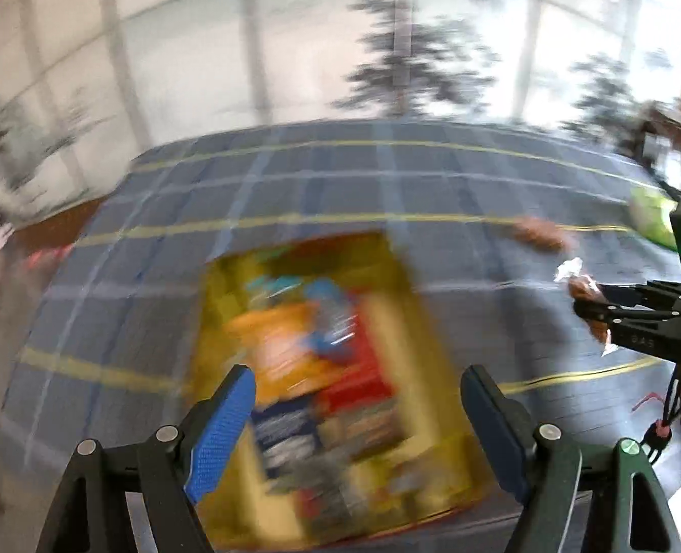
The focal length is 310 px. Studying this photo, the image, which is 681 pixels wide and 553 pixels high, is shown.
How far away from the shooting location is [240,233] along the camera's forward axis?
36.9 centimetres

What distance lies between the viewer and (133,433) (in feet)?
0.68

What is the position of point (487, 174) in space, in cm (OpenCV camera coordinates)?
(23.1, -16.5, 44.0)

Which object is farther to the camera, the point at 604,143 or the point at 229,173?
the point at 604,143

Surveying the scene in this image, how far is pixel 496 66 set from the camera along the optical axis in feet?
2.76

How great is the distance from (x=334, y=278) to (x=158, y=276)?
0.22m

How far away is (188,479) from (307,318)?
18.5 cm

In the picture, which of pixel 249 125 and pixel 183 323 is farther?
pixel 249 125

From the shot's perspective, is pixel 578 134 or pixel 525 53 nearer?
pixel 525 53

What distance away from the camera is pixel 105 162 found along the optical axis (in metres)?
1.03

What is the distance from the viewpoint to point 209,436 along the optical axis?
73 millimetres

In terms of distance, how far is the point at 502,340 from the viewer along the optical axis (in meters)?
0.25

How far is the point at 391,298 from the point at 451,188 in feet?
0.72

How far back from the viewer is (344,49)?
0.83m

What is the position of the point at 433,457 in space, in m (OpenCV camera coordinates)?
(0.063, 0.125, 0.182)

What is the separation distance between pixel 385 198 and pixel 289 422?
0.30m

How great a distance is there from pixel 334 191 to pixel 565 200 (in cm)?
36.7

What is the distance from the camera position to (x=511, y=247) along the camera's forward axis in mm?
329

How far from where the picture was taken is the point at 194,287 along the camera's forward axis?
316 mm

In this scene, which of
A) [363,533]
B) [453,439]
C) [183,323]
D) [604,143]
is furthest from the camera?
[604,143]

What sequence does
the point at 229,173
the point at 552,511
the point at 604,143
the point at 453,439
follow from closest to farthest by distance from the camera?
1. the point at 552,511
2. the point at 453,439
3. the point at 229,173
4. the point at 604,143

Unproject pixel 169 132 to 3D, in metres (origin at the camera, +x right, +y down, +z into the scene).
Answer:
(-0.675, -0.562, 0.996)

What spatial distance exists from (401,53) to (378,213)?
80.5 centimetres
